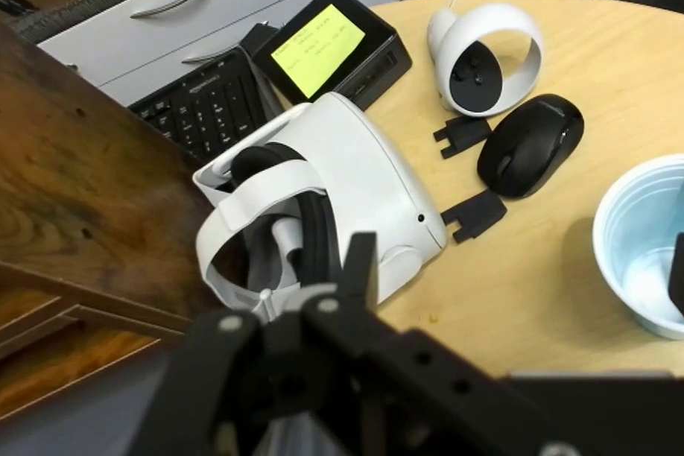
<question>Always grabbing the leftmost remaining item in view, which of the cup at [645, 209] or the yellow note at [317, 48] gets picked second?</question>
<answer>the cup</answer>
<question>If the image were displayed upside down on a monitor, which of the black mouse at [536, 136] or the cup at [645, 209] would a viewer see further up the screen?</question>
<answer>the cup</answer>
<question>If the yellow note at [317, 48] and the cup at [645, 209] were slid sideways until both sat on one line of sight from the camera, which would be hidden behind the other, the yellow note at [317, 48] or the cup at [645, 209]?</question>
<answer>the yellow note</answer>
<question>Could the gripper sweep through the whole right half of the photo and hit the black mouse at [536, 136]?</question>
<answer>yes</answer>
<question>From the camera's viewpoint, would 'go left of the yellow note at [317, 48]' be a good hint for finding the cup at [645, 209]?</question>
<answer>no</answer>
<question>Comparing closeness to the camera, which of these claims is accurate: the cup at [645, 209] is nearer or the yellow note at [317, 48] is nearer?</question>
<answer>the cup is nearer</answer>
